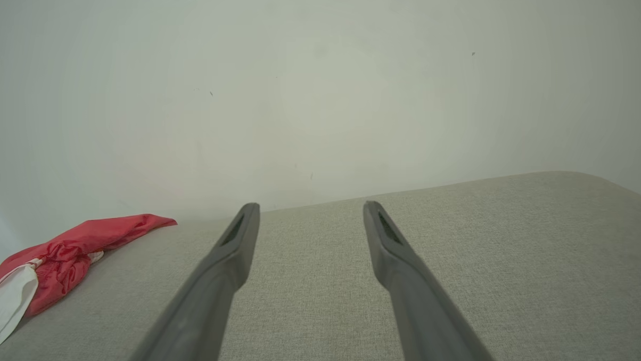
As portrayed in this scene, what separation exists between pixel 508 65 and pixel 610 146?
0.316m

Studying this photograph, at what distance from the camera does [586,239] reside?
0.271 m

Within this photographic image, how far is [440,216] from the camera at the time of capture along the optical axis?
36.4cm

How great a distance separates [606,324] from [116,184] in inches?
39.11

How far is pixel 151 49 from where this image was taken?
1.972 feet

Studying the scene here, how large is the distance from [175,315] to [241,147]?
0.633m

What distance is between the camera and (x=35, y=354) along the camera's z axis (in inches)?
11.00

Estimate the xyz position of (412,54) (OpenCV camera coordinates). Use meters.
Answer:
(0.194, -0.265, 0.549)

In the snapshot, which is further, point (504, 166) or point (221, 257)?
point (504, 166)

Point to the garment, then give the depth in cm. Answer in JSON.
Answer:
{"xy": [60, 251], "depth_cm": 40.1}

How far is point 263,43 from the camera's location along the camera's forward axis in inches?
22.44

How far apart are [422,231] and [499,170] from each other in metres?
0.413

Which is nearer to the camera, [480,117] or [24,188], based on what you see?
[480,117]

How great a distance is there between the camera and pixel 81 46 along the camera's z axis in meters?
0.616

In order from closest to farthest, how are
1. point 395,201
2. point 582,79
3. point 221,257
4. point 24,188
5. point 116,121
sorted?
point 221,257 < point 395,201 < point 582,79 < point 116,121 < point 24,188

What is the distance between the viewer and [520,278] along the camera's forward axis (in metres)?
0.242

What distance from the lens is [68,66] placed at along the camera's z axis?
0.638 m

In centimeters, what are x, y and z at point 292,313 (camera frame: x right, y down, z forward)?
(-2.8, 13.2, 25.9)
